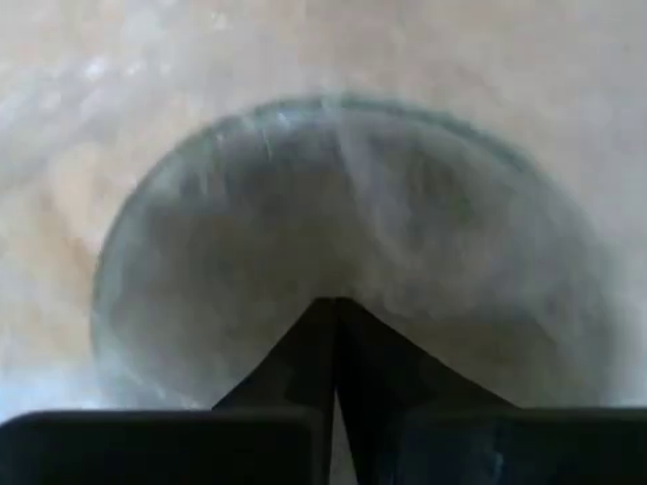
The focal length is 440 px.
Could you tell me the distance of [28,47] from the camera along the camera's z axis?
0.188 metres

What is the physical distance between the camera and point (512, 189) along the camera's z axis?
6.57 inches

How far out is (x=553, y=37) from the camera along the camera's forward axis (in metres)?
0.151

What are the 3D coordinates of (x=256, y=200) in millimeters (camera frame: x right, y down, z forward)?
(-29, -18, 186)

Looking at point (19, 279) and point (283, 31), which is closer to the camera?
point (283, 31)

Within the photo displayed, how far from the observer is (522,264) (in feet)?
0.571

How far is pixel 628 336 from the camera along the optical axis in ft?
0.577

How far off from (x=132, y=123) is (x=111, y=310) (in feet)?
0.310

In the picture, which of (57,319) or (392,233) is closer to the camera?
(392,233)

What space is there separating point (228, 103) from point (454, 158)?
0.092 m

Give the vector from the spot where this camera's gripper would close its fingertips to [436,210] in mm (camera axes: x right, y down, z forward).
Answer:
(41, -31, 65)

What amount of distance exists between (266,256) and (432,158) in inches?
3.14

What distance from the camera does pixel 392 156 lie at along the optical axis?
6.76 inches

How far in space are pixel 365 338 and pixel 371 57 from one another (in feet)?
0.392

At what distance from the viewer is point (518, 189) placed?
167 millimetres

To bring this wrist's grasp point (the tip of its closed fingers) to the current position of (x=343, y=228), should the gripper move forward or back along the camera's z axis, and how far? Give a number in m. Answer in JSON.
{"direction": "forward", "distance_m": 0.073}

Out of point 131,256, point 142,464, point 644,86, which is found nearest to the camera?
point 142,464

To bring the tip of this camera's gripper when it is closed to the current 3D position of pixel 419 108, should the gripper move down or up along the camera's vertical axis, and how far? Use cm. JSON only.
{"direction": "up", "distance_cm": 6.9}

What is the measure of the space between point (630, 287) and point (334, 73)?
0.137 metres

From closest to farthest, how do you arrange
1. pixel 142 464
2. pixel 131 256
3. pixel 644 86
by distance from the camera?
pixel 142 464, pixel 644 86, pixel 131 256

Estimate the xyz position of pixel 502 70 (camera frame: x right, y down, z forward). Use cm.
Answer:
(6.2, -6.0, 15.6)

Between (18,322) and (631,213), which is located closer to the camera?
(631,213)

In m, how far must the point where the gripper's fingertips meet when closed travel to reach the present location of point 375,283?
0.080

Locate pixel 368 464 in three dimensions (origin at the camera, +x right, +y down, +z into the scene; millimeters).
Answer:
(8, 39, 76)

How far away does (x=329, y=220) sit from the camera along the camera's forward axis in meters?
0.183

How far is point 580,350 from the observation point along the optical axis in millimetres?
179

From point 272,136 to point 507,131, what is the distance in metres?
0.088
